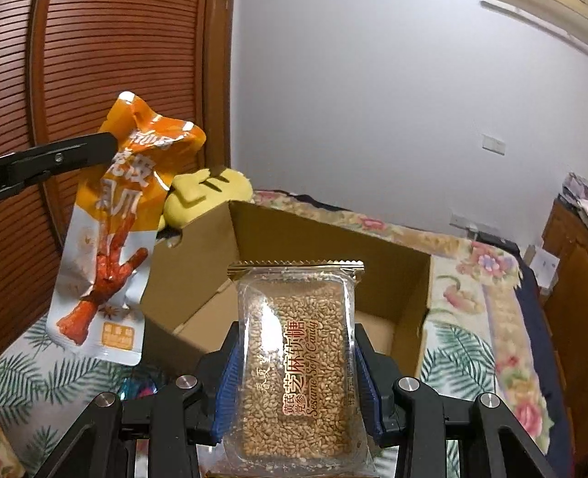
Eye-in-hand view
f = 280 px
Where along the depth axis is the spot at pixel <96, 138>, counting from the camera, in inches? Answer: 4.9in
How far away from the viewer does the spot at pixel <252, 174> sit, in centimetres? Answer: 231.7cm
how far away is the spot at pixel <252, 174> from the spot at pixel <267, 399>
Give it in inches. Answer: 91.9in
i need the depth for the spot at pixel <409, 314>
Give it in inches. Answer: 12.4in
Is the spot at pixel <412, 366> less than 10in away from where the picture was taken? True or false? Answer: True
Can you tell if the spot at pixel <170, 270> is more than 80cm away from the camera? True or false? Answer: False
